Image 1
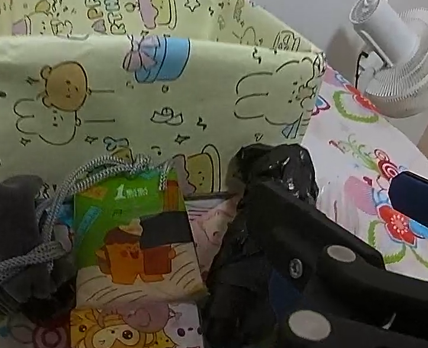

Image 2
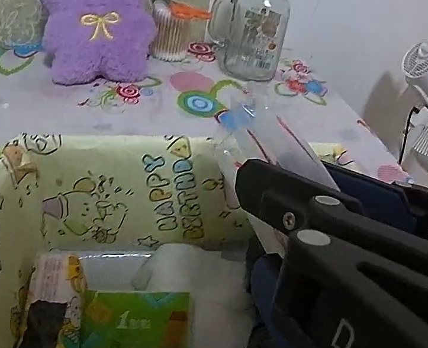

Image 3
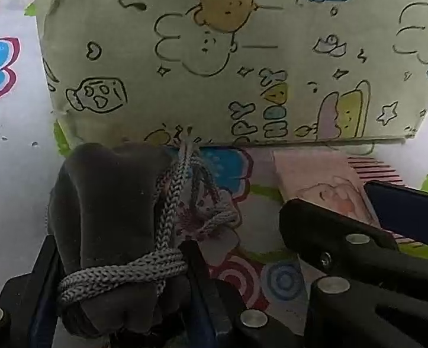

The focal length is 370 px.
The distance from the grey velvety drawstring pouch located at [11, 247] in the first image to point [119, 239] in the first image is 4.7 cm.
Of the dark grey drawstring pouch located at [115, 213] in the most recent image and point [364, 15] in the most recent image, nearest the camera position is the dark grey drawstring pouch located at [115, 213] in the most recent image.
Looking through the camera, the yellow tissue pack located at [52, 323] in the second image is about 14.0 cm away.
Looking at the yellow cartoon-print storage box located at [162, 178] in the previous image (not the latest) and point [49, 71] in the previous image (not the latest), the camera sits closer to the yellow cartoon-print storage box located at [162, 178] in the previous image (not the latest).
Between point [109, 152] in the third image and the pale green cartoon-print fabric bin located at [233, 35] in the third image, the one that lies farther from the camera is the pale green cartoon-print fabric bin located at [233, 35] in the third image.
